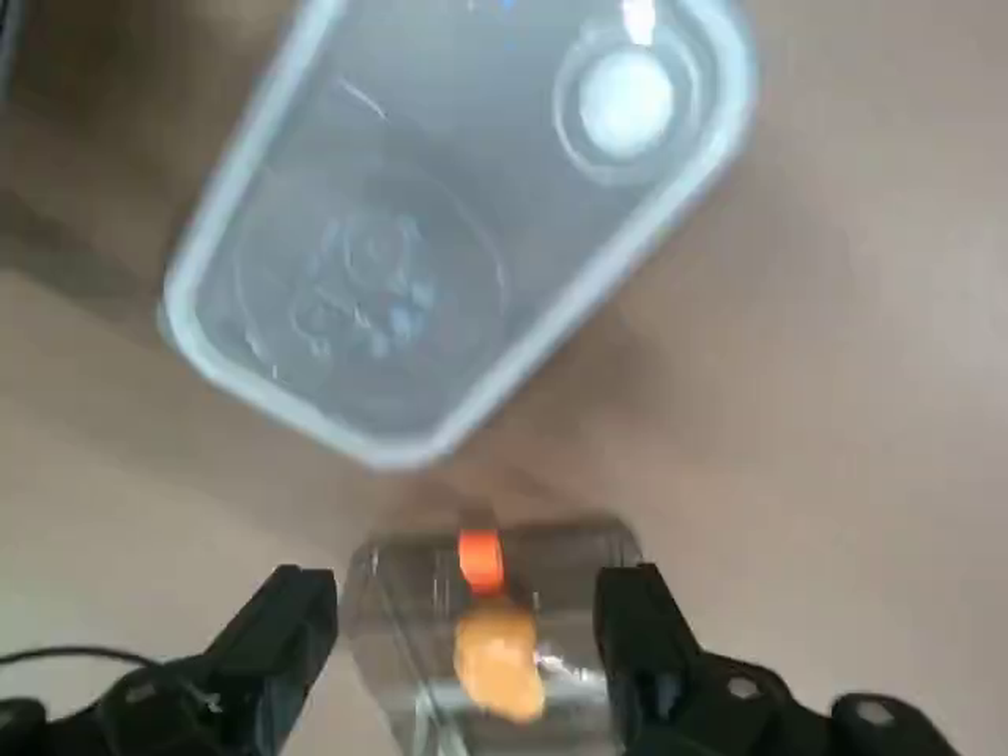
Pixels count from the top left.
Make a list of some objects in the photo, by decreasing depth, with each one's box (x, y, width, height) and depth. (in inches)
- clear plastic container: [340, 518, 301, 238]; 11.7 in
- clear plastic container: [164, 0, 592, 468]; 7.3 in

